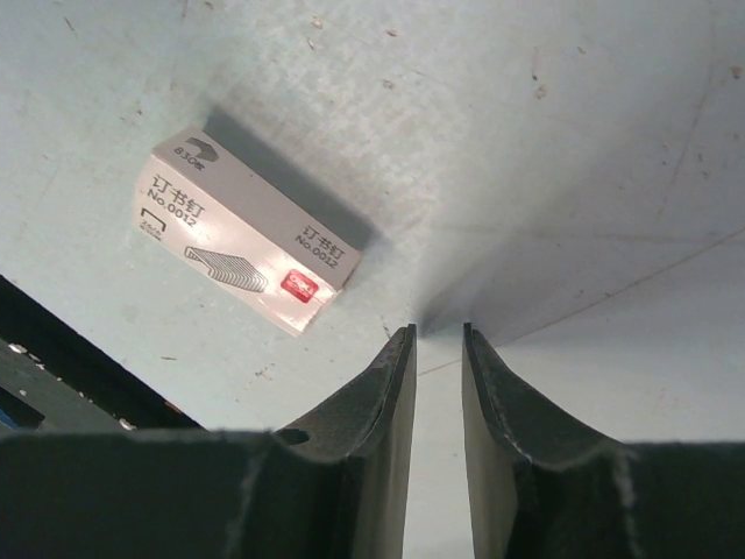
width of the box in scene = 3 centimeters
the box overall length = 5 centimeters
